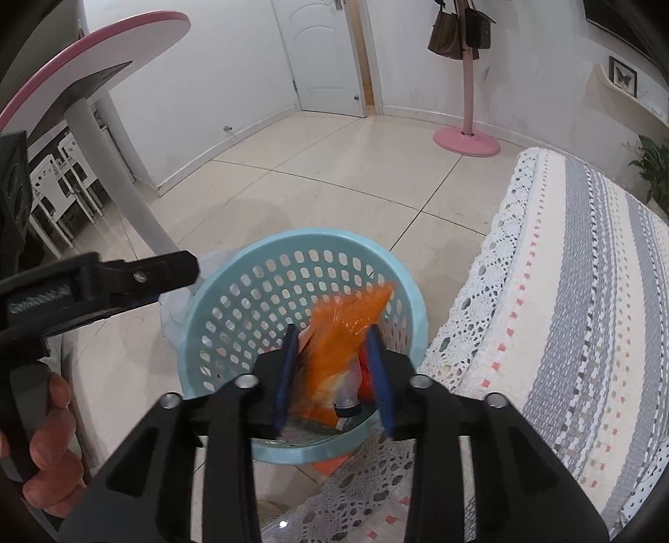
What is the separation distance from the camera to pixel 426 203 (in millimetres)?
850

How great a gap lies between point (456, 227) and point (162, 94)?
6.144 feet

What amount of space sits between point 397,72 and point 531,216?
1610 millimetres

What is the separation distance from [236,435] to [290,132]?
6.108 feet

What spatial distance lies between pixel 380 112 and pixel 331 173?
0.88 m

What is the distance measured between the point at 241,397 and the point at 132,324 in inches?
39.98

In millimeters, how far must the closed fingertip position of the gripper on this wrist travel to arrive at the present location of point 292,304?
294

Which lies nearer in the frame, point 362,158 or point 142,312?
point 142,312

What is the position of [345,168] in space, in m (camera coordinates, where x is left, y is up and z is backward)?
(-0.047, 0.465, -1.103)

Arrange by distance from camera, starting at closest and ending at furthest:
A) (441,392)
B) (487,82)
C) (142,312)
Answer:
(441,392) < (142,312) < (487,82)

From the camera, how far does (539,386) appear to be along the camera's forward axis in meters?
0.11

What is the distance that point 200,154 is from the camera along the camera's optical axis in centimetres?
155.5

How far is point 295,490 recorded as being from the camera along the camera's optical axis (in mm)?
385

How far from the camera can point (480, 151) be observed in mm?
1009

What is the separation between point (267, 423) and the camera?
6.9 cm

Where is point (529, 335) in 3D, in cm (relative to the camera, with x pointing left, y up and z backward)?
(-12.7, -4.1, -12.9)

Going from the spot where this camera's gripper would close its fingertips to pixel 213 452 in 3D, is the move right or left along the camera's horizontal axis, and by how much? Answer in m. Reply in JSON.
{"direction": "left", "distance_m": 0.034}

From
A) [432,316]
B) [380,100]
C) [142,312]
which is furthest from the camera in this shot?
[380,100]

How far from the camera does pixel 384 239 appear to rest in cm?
77.4

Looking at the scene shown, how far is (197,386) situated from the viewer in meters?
0.23

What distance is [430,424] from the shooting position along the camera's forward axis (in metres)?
0.07

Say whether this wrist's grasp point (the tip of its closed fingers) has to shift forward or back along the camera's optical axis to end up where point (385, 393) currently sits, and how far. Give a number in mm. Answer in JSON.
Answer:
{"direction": "back", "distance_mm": 45}

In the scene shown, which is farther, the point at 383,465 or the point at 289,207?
the point at 289,207

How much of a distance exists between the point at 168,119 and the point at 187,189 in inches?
22.09

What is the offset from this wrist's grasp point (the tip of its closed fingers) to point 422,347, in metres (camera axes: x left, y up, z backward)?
(-0.074, -0.029, -0.077)

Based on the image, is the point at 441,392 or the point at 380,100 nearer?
the point at 441,392

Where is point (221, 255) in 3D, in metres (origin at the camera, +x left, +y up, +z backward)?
(0.381, 0.056, -0.812)
